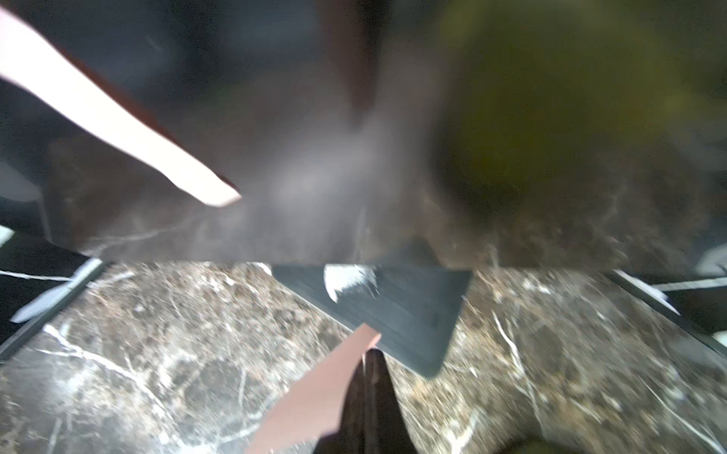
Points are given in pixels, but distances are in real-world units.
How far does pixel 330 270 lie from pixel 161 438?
9.69 inches

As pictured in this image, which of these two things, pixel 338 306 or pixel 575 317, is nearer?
pixel 338 306

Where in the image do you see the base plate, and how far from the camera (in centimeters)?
(393, 314), 34.4 centimeters

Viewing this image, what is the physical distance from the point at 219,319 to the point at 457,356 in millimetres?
316

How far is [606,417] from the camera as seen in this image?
344 mm

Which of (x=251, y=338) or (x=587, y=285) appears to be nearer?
(x=251, y=338)

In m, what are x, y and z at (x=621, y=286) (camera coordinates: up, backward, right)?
(-0.102, -0.425, 0.441)

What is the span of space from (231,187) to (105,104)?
0.046 metres

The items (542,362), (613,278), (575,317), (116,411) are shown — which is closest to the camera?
(116,411)

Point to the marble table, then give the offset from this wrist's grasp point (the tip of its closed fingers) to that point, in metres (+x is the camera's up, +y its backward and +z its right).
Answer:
(158,354), offset (-0.097, -0.205, -0.235)

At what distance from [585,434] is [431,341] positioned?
0.753 ft

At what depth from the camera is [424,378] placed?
1.065 feet

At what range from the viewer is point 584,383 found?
357 millimetres

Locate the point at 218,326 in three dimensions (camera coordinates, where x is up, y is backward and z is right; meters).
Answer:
(-0.124, -0.320, -0.174)

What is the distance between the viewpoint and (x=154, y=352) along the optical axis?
0.301 meters

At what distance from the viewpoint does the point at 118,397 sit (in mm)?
281

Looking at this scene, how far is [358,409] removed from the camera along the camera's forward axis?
0.068 m

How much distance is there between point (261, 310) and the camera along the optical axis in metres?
0.333

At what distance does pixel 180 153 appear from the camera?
0.278 feet
